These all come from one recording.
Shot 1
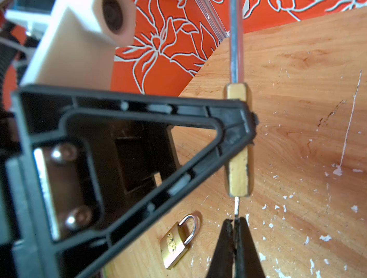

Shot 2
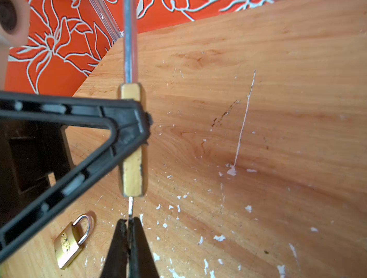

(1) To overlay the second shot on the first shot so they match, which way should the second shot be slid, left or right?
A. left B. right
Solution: B
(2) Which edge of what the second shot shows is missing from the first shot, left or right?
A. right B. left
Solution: A
